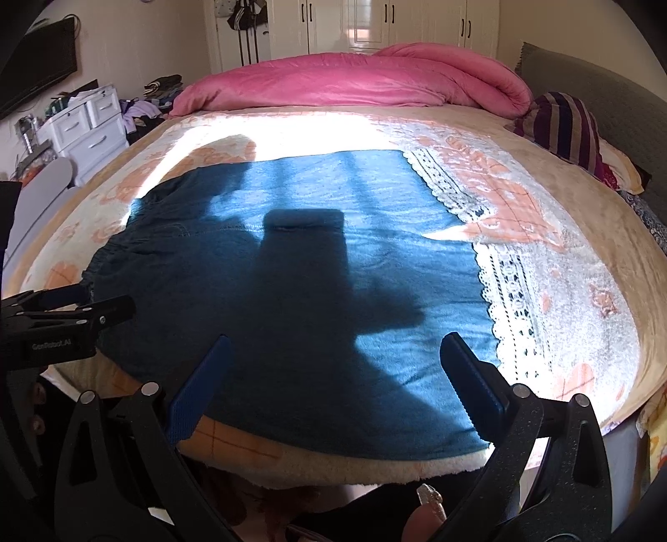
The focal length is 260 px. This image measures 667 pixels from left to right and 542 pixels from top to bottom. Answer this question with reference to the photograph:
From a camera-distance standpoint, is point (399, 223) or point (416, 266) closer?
point (416, 266)

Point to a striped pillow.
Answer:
(567, 124)

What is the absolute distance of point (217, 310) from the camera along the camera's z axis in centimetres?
20.3

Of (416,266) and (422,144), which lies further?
(422,144)

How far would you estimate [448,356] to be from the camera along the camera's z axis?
0.099 meters

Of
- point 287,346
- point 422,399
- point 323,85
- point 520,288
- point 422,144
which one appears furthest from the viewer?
point 323,85

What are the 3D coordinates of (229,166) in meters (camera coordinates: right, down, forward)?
(-0.166, -0.159, 0.365)

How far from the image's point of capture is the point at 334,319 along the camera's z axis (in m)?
0.199

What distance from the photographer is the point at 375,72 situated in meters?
0.696

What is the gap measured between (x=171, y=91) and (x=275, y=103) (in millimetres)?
1804

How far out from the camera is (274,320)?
0.199m

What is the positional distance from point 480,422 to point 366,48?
113.11 inches

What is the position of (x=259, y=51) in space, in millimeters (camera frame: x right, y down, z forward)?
(-927, -2676, 2270)

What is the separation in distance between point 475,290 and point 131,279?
1.129 feet

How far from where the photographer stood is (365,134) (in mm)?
503

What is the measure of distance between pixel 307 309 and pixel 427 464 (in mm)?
155

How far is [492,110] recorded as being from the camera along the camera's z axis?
87.3 centimetres

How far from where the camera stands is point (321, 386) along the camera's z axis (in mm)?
164
